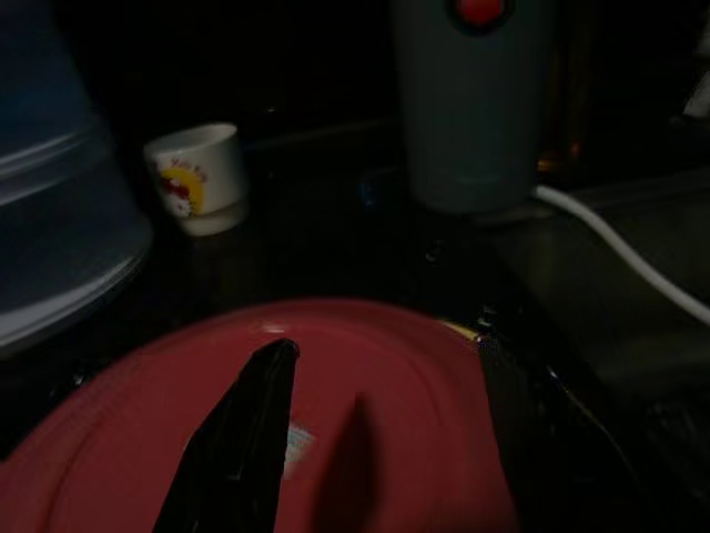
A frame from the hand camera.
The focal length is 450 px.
- What's the z-distance of the red plate located at column 378, row 443 from the camera?
- about 15.6 cm
- What's the z-distance of the spot at column 92, row 403 from the camera?
- about 19.6 cm
- What's the z-distance of the spot at column 340, row 198 from the camera?
- about 44.4 cm
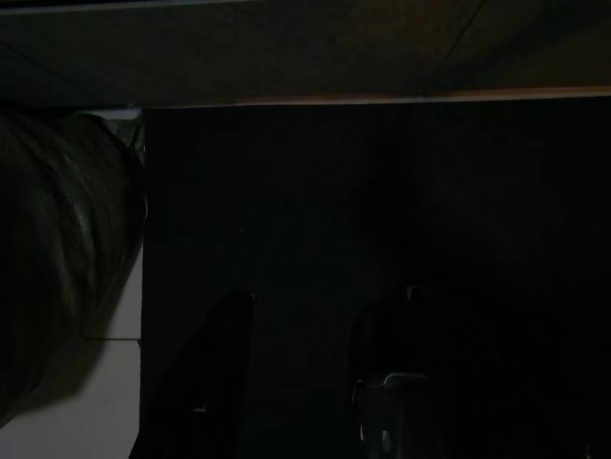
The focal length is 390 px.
- What's the z-distance of the dark floor mat located at column 383, row 210 from the camera?
- about 61.6 cm
- What's the z-distance of the spot at column 284, row 240 from the camera?
- about 62.7 cm
- What's the z-distance of the spot at column 296, row 197 from the camera?
- about 62.5 cm
